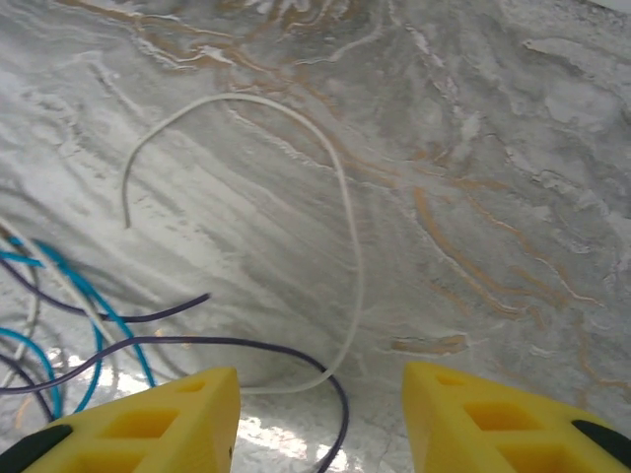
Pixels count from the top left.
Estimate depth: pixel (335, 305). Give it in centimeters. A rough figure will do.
12 centimeters
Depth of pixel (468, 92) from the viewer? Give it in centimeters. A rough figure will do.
12 centimeters
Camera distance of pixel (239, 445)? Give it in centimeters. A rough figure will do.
12 centimeters
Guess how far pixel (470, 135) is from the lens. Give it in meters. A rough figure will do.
0.12 meters
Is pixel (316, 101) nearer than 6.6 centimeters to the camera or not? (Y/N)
N
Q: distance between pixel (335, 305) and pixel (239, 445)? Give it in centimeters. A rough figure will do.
5 centimeters
